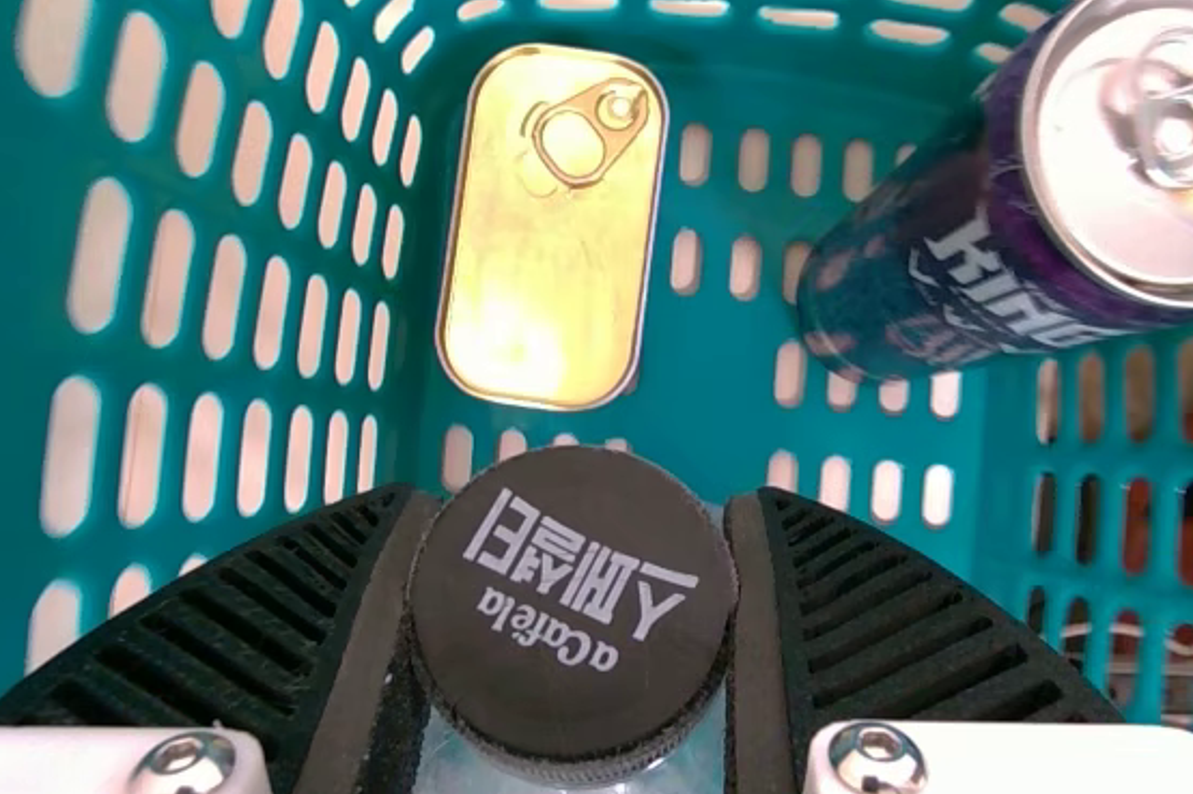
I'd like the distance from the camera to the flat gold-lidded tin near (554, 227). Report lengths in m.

About 0.23m.

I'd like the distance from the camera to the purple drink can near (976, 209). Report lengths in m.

About 0.15m.

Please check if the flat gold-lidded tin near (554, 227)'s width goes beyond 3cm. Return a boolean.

True

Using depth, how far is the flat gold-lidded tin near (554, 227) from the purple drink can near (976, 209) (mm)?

About 122mm.

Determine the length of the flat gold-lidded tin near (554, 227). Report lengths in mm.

About 102mm.

